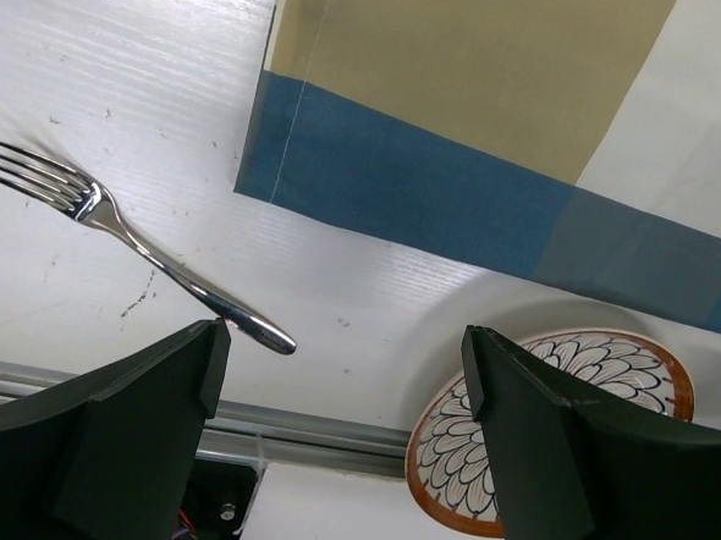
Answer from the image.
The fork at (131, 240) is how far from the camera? About 26.5 cm
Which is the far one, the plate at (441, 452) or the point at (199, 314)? The plate at (441, 452)
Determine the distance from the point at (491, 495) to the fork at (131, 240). About 32.7 cm
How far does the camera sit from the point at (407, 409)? About 35.0 cm
